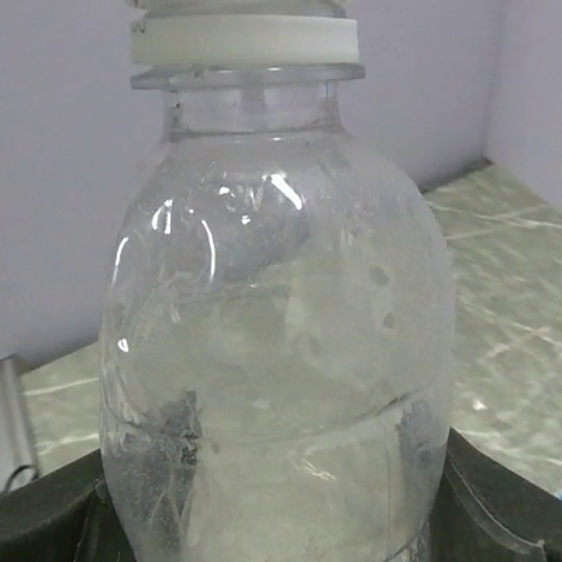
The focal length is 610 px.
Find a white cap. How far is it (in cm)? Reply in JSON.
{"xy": [226, 38], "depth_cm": 7.9}
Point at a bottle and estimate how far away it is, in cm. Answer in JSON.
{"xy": [275, 331], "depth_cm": 8.4}
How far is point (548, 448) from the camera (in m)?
0.591
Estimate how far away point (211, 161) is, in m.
0.088
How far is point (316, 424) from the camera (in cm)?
8.6
